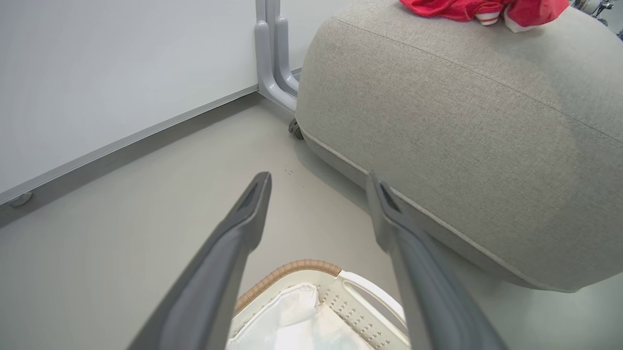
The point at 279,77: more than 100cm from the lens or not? nope
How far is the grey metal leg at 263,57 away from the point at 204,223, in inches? 17.0in
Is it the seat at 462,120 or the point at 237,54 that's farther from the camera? the point at 237,54
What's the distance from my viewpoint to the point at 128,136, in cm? 47.1cm
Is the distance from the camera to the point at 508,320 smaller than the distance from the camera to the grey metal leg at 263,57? yep
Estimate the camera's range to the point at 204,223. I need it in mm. 450mm
